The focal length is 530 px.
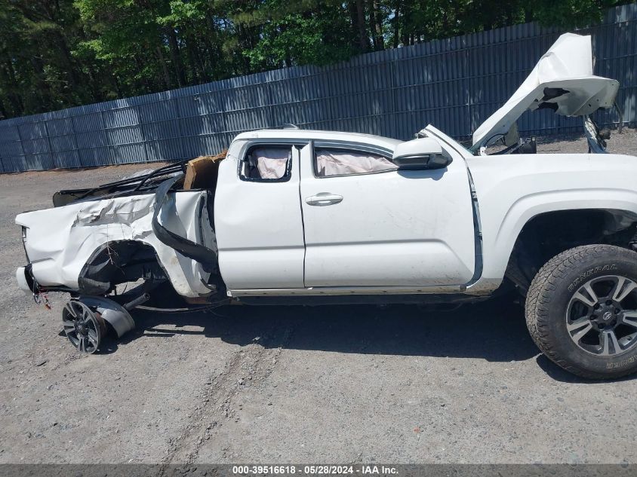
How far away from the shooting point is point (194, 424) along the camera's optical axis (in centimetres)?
377

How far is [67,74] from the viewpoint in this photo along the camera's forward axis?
27806 mm

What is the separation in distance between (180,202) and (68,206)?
4.17ft

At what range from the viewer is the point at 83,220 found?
512 centimetres

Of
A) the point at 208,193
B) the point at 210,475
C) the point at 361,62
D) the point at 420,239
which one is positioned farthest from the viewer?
the point at 361,62

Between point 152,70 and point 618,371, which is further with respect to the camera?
point 152,70

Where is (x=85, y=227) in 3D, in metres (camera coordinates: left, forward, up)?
(2.27, 5.13, 0.10)

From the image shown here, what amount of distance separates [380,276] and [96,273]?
2.89 m

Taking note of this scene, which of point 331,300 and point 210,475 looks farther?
point 331,300

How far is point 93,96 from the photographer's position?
28.7 metres

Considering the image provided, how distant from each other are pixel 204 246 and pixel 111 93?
28.4 meters

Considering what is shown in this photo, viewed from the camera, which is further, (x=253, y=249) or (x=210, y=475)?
(x=253, y=249)

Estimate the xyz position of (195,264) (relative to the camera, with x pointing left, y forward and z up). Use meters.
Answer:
(1.12, 4.82, -0.24)

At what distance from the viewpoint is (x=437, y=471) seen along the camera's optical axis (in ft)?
10.1

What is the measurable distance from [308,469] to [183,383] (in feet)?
5.18

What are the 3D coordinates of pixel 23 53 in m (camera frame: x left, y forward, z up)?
(14.80, 26.42, 9.26)

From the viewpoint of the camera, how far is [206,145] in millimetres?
18909

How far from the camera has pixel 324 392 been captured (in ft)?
13.1

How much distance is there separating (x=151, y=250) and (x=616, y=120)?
11.6m

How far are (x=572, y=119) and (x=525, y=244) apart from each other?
403 inches

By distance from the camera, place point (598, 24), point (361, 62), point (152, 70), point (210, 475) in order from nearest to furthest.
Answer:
point (210, 475)
point (598, 24)
point (361, 62)
point (152, 70)

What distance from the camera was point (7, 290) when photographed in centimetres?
734

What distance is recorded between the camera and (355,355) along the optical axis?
4515mm
